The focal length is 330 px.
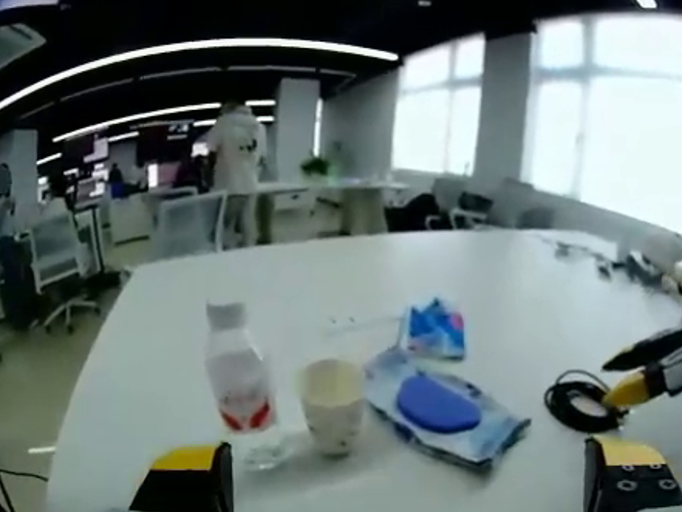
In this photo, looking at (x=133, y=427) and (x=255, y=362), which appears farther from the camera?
(x=133, y=427)

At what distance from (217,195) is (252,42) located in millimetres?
3142

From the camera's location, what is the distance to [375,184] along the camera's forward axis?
3.364 m

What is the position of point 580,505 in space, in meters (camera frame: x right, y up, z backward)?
(0.224, -0.235, -0.182)

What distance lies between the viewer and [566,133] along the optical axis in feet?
6.870

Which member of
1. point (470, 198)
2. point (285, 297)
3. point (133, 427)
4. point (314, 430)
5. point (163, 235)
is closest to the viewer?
point (314, 430)

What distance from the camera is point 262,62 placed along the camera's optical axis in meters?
4.433

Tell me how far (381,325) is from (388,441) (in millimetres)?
263

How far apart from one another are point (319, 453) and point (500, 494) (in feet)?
0.618

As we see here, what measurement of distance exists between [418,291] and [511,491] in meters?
0.500

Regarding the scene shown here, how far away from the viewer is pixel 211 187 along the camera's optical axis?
8.248ft

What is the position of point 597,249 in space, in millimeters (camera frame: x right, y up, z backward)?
(1203, 76, -1216)

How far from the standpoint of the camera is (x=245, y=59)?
4300 millimetres

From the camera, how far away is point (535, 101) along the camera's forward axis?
2.314 metres

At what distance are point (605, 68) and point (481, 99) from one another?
1388 millimetres

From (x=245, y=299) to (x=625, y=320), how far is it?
2.864 ft

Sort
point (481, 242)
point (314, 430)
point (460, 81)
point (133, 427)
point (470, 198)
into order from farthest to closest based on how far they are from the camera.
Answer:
point (460, 81)
point (470, 198)
point (481, 242)
point (133, 427)
point (314, 430)

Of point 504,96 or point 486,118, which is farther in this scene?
point 486,118

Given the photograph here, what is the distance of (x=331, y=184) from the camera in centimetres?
332.2

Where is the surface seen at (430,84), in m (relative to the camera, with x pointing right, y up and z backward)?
(1.024, 2.216, -3.654)

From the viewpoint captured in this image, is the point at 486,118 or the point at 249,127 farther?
the point at 486,118

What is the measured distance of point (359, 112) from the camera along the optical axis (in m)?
5.365

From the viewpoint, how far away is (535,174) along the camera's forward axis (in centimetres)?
245.4
